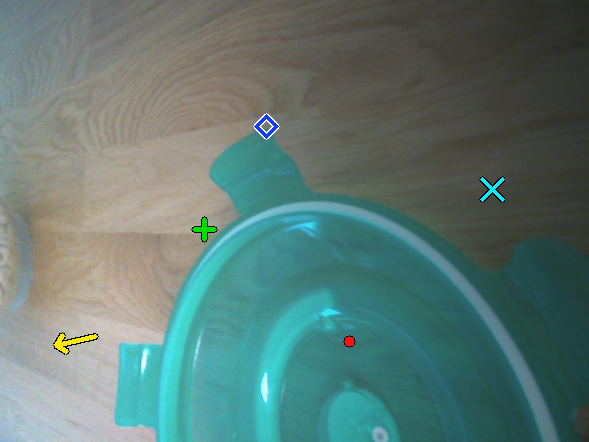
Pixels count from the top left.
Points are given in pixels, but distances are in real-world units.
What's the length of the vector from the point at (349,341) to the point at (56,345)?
24.8cm
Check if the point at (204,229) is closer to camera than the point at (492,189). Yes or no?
no
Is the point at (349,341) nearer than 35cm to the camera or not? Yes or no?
yes
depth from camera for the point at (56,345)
36.7cm
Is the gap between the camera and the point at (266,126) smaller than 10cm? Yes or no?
no
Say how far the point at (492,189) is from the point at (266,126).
10.3cm
